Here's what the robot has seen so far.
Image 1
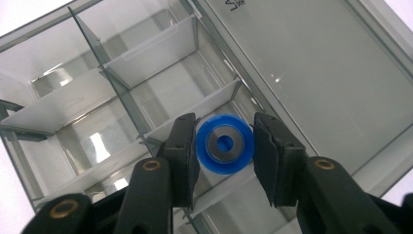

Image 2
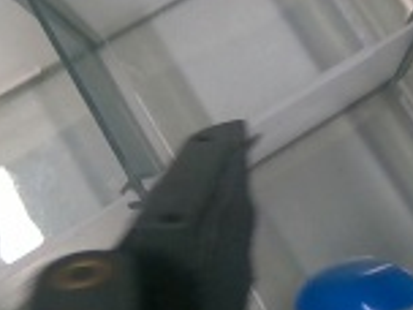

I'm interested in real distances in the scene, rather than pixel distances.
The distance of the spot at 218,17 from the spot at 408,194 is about 7cm.
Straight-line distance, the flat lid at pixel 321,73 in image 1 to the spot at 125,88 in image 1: 15cm.
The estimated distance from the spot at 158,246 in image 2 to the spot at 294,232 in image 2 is 8cm.
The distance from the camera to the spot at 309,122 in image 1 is 16cm.
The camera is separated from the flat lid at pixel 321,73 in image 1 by 16cm.
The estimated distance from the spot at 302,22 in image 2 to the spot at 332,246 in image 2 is 6cm.
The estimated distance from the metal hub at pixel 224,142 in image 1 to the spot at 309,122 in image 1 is 9cm.
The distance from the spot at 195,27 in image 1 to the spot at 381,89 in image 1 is 15cm.
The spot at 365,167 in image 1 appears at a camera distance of 15cm.
